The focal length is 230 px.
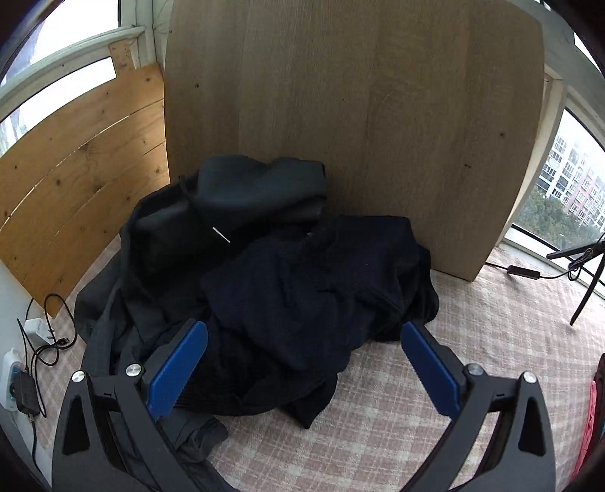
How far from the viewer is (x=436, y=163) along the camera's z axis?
206 millimetres

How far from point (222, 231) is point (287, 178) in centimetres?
7.9

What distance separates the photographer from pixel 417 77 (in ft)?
0.517

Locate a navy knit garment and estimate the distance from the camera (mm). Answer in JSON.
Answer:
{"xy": [314, 288], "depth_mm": 145}

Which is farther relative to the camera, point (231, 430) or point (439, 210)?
point (439, 210)

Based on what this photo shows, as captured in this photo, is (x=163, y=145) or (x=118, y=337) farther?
(x=163, y=145)

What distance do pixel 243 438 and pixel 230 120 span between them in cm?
35.6

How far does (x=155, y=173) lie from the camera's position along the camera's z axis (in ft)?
1.190

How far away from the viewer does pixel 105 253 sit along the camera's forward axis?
28.6 centimetres

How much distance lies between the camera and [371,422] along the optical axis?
0.164 metres

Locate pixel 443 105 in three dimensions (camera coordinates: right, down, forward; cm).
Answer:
(14.1, -14.8, 16.4)

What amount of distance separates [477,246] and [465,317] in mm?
92

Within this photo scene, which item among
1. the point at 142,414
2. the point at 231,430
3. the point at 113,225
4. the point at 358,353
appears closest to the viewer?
the point at 142,414

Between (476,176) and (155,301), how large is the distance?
13.94 inches

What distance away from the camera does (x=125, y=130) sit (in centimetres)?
27.2

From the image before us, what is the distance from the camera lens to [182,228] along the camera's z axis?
6.82 inches

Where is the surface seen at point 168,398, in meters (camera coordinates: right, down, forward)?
(-0.048, 0.052, 0.062)

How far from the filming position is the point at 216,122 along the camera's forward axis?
26.6 cm
